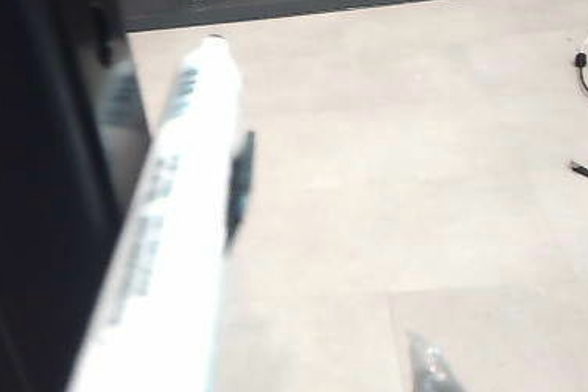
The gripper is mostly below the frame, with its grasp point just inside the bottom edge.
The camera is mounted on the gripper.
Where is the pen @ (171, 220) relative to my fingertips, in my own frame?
0.1 centimetres right, 2.1 centimetres up and 0.9 centimetres forward to reach the pen @ (171, 220).
